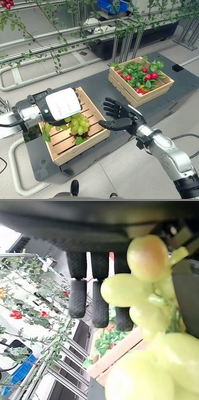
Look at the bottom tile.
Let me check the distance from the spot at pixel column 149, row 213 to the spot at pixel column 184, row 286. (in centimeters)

3.3 cm

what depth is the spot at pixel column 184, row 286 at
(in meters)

0.062 m

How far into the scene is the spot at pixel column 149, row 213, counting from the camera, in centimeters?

4.9 cm

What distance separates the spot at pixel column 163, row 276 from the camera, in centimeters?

6.7 cm

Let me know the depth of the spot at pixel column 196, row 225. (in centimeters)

5.2 cm

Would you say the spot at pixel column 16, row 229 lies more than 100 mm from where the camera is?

No

